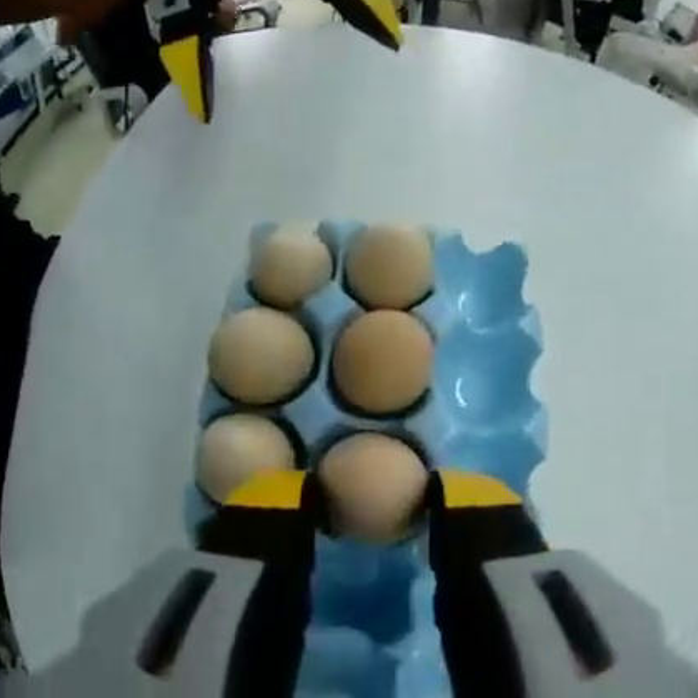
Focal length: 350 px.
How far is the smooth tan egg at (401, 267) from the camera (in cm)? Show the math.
Actual size ≈ 3.8 cm
Edge pixels: (345, 267), (432, 267)
Apparent size = 432 − 345 = 87 px
Distance from the camera = focal length × actual size ÷ apparent size = 350 × 3.8 ÷ 87 = 15.3 cm
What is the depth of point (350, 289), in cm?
15.6
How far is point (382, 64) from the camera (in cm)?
30.7
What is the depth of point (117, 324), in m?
0.18
